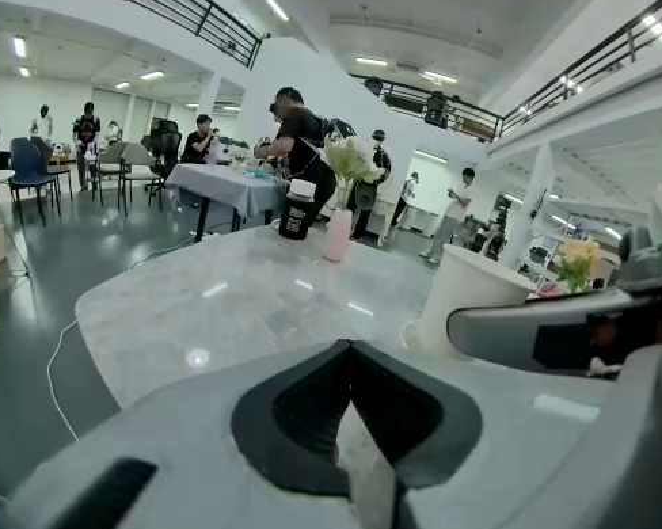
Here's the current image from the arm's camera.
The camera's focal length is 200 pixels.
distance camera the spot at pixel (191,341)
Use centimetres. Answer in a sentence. Measured from the camera, the spot at pixel (191,341) is 20.5 cm away.
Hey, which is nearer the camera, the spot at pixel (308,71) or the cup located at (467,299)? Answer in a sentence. From the camera's viewpoint, the closer of the spot at pixel (308,71) and the cup located at (467,299) is the cup located at (467,299).
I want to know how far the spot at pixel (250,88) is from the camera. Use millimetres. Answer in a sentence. Relative to the camera, the spot at pixel (250,88) sits at a depth of 3358 mm.
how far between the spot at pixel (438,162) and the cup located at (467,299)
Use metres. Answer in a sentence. A straight line from the spot at pixel (438,162) to the cup located at (467,299) would be 6.052 m long.
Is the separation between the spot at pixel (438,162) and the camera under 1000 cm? Yes.
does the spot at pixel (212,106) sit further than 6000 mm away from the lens No.
